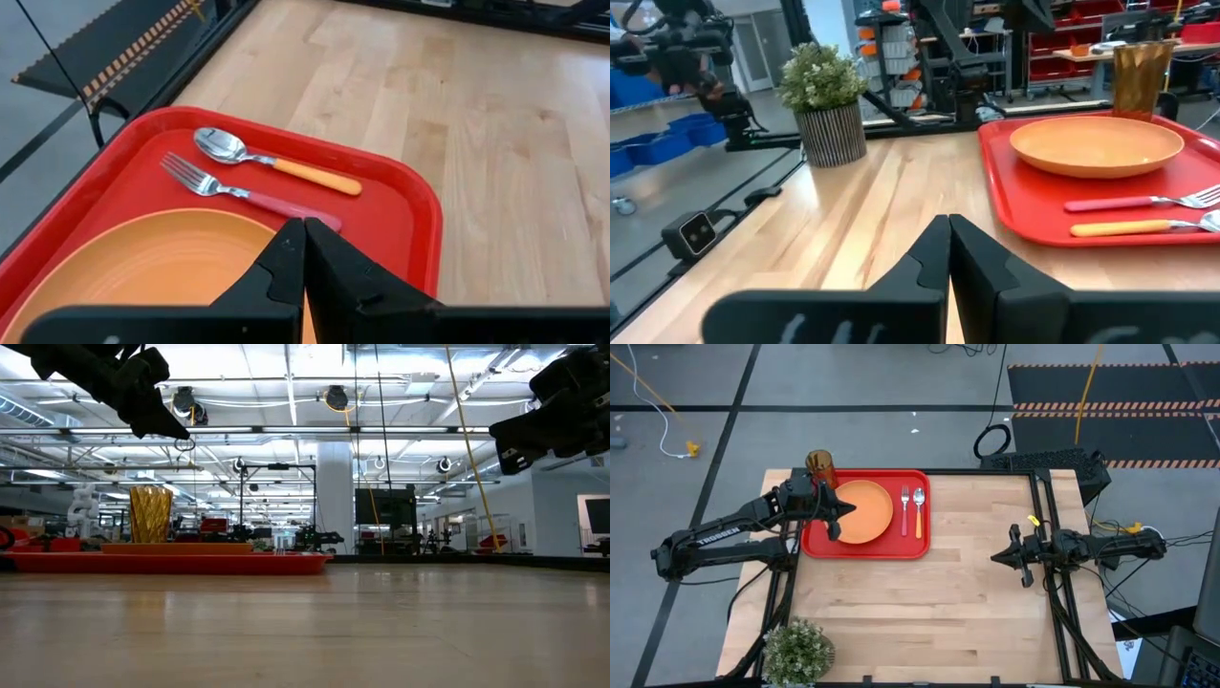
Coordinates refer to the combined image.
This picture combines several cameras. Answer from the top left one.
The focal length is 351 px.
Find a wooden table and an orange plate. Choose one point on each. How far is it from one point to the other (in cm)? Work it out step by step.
Wooden table: pixel (485, 132), depth ≈ 43.2 cm
Orange plate: pixel (157, 274), depth ≈ 29.9 cm
Offset across the image ≈ 39.0 cm
Depth offset = 43.2 − 29.9 = 13.3 cm
Total distance = √(offset across the image² + depth offset²) = √(39.0² + 13.3²) = 41.2 cm
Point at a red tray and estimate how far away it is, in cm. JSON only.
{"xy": [404, 213], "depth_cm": 35.4}
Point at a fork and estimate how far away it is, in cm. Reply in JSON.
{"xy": [236, 192], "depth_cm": 36.1}
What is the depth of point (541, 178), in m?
0.385
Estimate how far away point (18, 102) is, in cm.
182.5
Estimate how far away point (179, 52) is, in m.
2.053
